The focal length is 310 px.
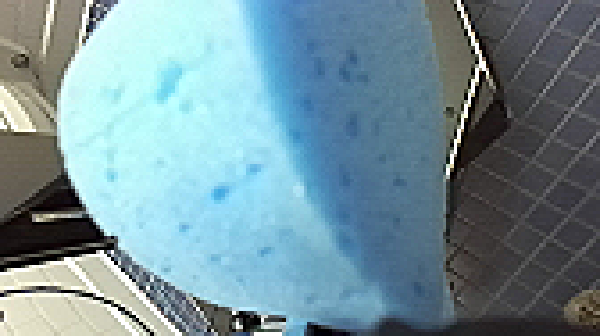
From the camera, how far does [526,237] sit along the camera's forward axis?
61.5cm

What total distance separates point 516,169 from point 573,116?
0.13m

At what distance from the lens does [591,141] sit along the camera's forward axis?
1.803 feet

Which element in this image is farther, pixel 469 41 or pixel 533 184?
pixel 533 184

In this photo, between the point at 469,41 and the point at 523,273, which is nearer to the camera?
the point at 469,41

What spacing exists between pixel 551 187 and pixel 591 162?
0.236ft

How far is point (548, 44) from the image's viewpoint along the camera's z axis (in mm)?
552

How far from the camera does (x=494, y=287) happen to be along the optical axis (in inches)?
25.72

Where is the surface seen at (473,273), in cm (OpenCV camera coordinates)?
(39.1, 22.1, 66.7)

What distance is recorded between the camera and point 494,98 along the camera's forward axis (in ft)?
1.11

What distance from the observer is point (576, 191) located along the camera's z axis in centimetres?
57.0

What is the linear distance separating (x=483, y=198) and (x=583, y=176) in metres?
0.16

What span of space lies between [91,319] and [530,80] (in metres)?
1.35

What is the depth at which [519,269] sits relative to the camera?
630mm

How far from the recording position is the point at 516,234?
62.2 cm

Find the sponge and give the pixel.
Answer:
(251, 169)

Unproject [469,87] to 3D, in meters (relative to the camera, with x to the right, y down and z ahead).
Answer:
(0.191, -0.089, 0.333)
